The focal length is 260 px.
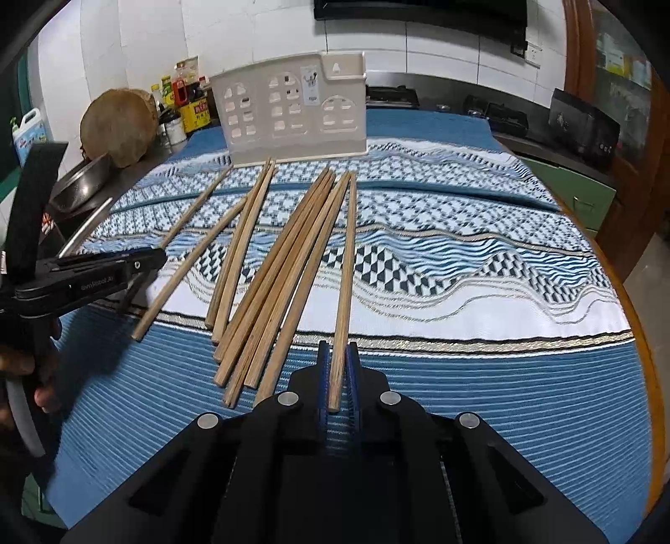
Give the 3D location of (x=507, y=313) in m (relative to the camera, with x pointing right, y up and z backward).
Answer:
(0.113, -0.019, -0.140)

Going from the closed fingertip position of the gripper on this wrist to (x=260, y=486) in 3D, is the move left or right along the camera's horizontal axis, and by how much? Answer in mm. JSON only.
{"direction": "left", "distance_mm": 18}

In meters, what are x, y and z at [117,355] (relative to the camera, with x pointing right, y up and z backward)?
(-0.163, -0.054, -0.138)

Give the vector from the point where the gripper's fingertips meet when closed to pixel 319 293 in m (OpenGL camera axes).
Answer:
(-0.010, 0.031, -0.035)

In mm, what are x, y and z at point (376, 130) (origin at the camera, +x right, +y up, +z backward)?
(73, 263, -379)

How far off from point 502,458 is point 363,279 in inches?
5.31

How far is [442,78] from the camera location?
75.4cm

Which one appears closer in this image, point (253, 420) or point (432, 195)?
point (253, 420)

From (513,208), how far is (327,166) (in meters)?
0.217

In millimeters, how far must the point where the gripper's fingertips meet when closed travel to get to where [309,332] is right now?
25

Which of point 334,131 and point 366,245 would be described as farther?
point 334,131

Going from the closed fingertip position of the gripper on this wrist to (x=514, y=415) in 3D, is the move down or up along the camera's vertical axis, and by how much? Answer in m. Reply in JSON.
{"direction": "down", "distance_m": 0.033}

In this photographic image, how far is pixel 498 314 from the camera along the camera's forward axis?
0.141m

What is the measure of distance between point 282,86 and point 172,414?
0.327m

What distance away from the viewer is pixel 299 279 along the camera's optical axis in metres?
0.171

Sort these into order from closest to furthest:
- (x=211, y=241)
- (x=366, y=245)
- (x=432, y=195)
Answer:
(x=366, y=245), (x=211, y=241), (x=432, y=195)

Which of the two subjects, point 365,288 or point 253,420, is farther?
point 365,288

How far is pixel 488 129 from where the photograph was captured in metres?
0.380

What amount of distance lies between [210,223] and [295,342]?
0.536ft

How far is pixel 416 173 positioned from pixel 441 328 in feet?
0.630

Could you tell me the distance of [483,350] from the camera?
127 mm

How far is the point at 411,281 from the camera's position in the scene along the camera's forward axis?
0.164 meters

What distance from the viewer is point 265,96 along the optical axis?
239mm

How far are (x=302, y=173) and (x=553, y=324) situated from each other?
0.286m

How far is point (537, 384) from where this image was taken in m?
0.107

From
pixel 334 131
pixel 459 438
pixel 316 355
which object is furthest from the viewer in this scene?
pixel 334 131

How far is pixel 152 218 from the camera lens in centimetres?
25.8
